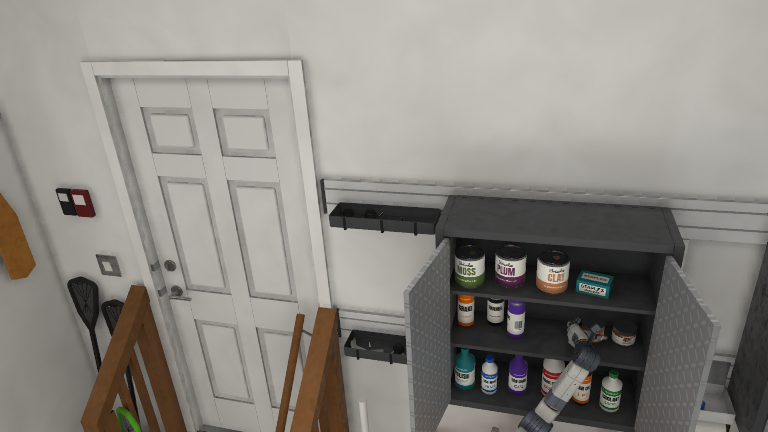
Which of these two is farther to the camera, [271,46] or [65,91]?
[65,91]

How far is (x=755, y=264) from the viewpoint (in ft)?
6.489

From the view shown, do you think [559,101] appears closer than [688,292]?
No

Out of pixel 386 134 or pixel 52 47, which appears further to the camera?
pixel 52 47

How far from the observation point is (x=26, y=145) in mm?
2653

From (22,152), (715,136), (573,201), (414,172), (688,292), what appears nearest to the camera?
(688,292)

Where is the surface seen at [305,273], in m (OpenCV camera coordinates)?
(-0.360, 0.264, 2.592)

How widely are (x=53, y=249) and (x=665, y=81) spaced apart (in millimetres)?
2901

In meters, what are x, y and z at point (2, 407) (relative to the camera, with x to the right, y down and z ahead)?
(-1.839, 0.923, 2.721)

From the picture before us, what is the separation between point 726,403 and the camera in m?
2.152

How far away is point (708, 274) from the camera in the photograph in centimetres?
204.0

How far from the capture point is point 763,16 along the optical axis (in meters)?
1.652

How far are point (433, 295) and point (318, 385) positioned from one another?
0.867 meters

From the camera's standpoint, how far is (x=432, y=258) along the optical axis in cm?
179.7

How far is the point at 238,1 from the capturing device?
2.063 metres

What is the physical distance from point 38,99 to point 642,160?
8.240 feet

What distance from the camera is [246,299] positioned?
2.764 metres

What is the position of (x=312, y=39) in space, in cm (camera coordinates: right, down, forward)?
(-26.0, -64.1, 205.1)

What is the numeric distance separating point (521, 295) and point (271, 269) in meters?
1.199

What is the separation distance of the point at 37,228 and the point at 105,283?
42.4 cm

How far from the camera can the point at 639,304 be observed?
1.908 m

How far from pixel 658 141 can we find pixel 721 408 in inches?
42.43

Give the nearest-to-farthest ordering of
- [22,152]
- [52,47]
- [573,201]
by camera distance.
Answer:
[573,201], [52,47], [22,152]
